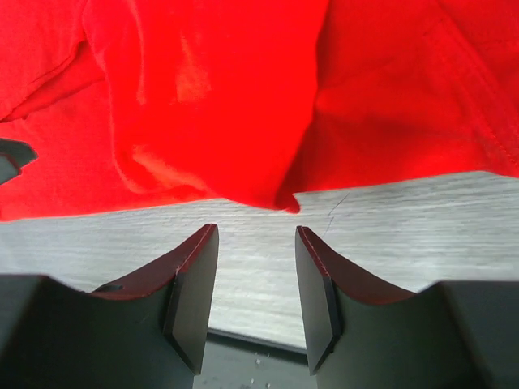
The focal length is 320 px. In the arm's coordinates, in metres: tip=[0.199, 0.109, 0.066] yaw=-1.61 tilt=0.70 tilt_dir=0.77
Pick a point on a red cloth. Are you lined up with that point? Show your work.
Red cloth: pixel (147, 103)
Going straight down, the gripper lands at: (293, 200)
Offset right in the image ≈ -0.099 m
Offset up in the image ≈ 0.049 m
Image right, in the arm's axes = (cos(yaw), sin(yaw)) = (cos(-1.61), sin(-1.61)) = (-0.039, -0.999)
Image up, in the arm's axes = (-sin(yaw), cos(yaw)) = (0.999, -0.039)
Move = offset right × image right + offset up × image up = -0.099 × (-0.039, -0.999) + 0.049 × (0.999, -0.039) = (0.053, 0.097) m
Target = tip + move = (0.199, 0.109) + (0.053, 0.097) = (0.252, 0.206) m
Length of the move = √(0.053² + 0.097²) = 0.111 m
Lined up (within 0.02 m)? 0.111 ≥ 0.02, so no
